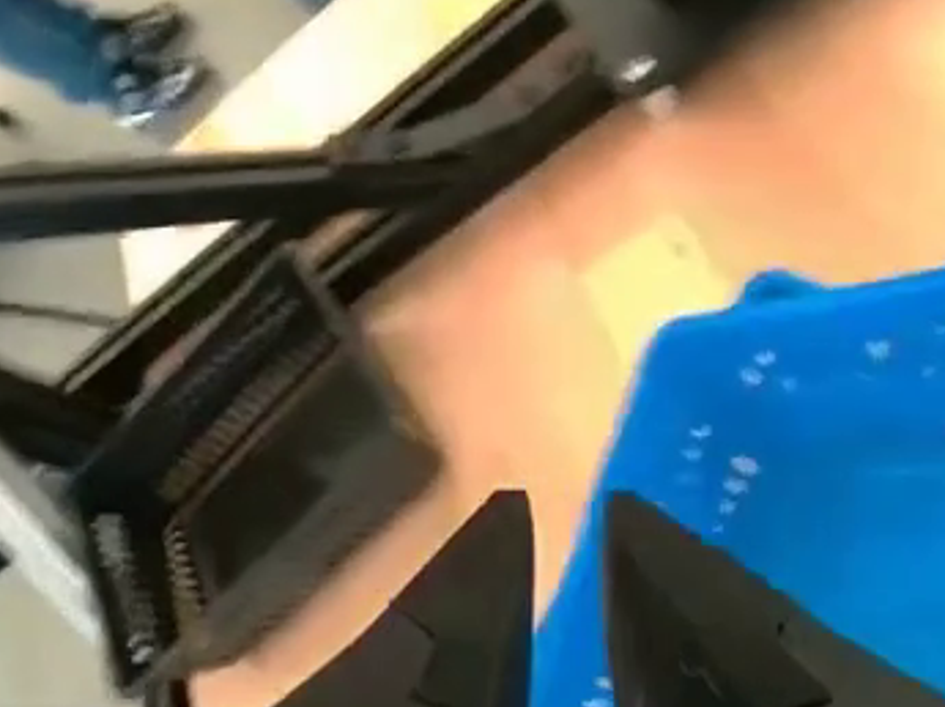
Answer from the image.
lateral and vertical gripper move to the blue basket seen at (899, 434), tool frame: right by 10.0 cm, down by 3.8 cm
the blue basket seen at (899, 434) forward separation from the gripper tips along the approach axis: 11.5 cm
